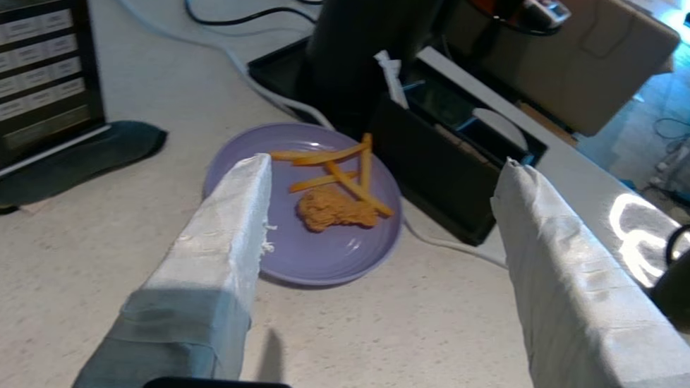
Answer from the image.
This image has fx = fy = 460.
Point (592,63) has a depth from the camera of 73 inches.
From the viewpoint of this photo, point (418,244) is 19 inches away.
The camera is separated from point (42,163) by 15 inches.
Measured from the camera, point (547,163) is 25 inches away.
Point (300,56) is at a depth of 24 inches.
